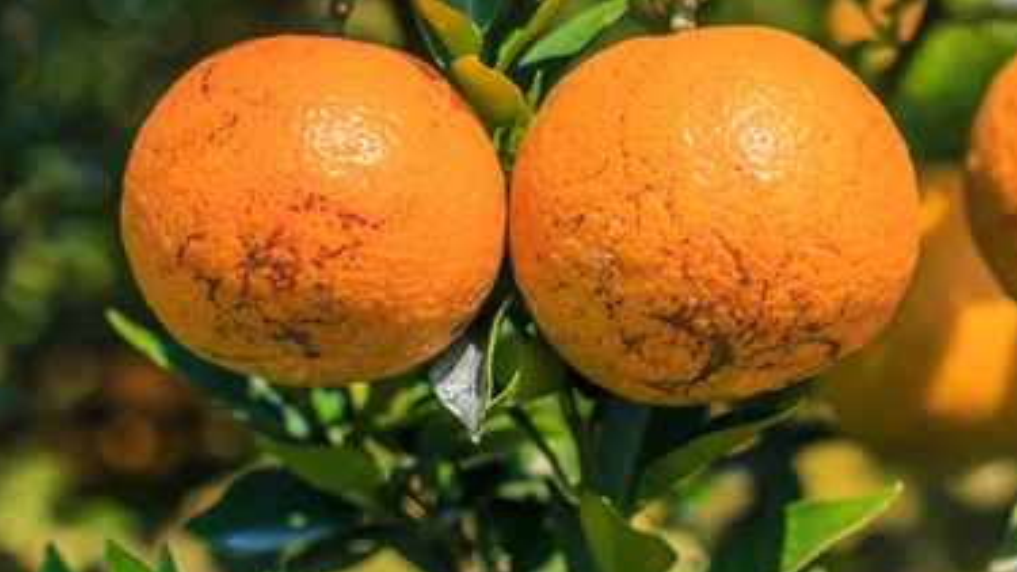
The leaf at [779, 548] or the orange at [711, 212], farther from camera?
leaf
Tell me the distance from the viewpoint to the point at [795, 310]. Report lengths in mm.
494
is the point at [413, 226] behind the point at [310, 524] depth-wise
nope
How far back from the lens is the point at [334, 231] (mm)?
488
